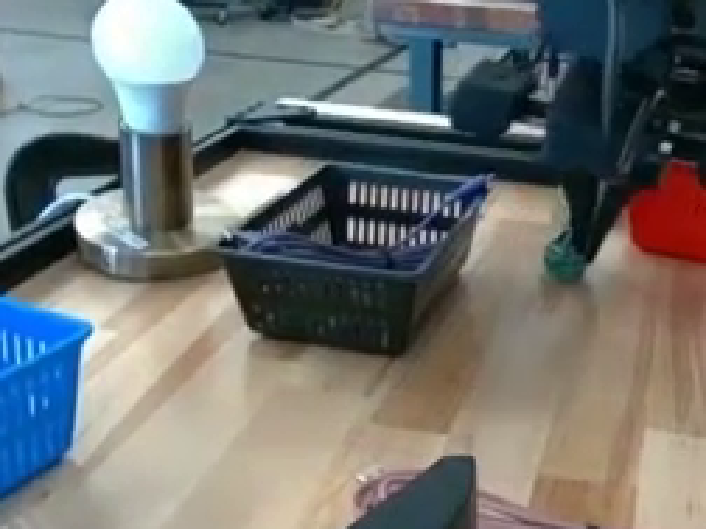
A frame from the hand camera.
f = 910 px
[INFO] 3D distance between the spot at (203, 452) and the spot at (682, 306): 0.297 meters
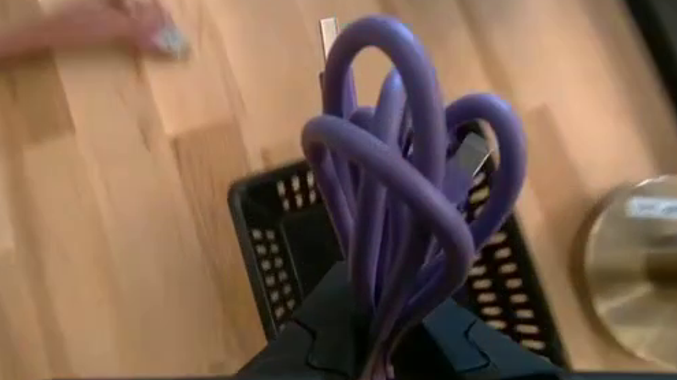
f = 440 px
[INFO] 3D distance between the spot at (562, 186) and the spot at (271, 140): 0.165 meters
